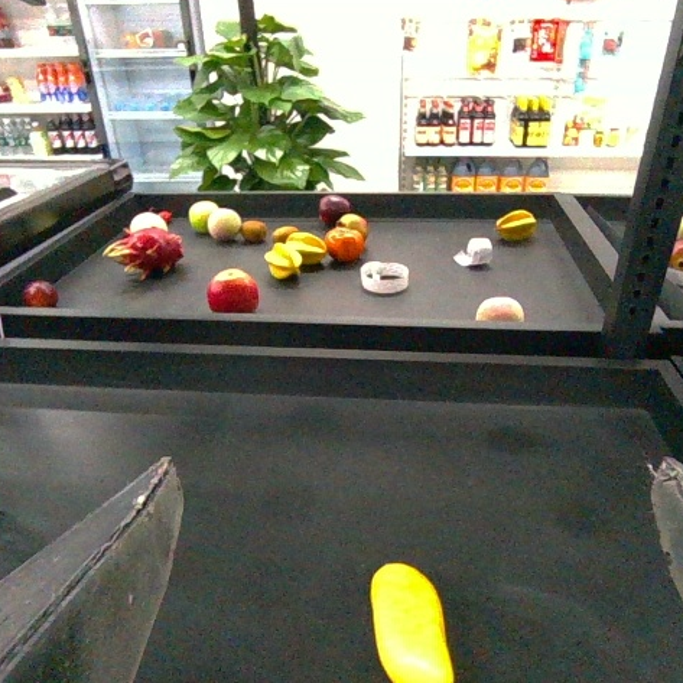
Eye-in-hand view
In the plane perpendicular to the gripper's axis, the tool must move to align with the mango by 37 mm right and 381 mm down.
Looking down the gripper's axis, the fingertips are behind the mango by 227 mm.
